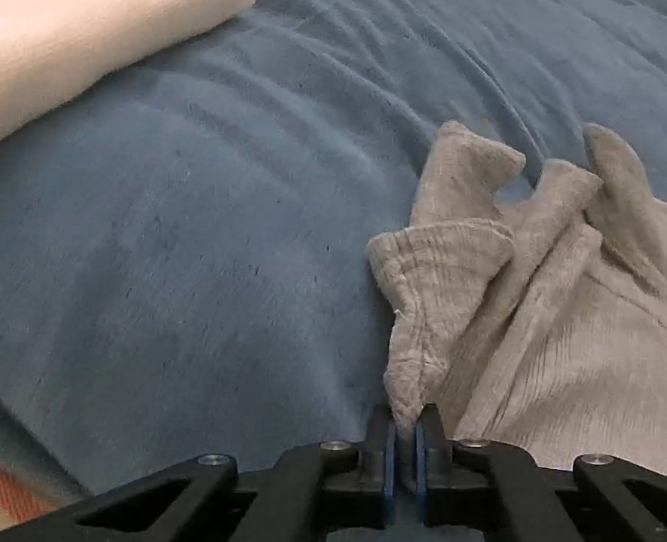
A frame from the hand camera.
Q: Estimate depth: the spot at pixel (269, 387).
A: 15.4 cm
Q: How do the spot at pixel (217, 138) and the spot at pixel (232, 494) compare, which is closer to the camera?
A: The spot at pixel (232, 494)
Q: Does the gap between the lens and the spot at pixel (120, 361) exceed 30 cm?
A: No
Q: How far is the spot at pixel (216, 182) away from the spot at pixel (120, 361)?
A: 6.9 cm
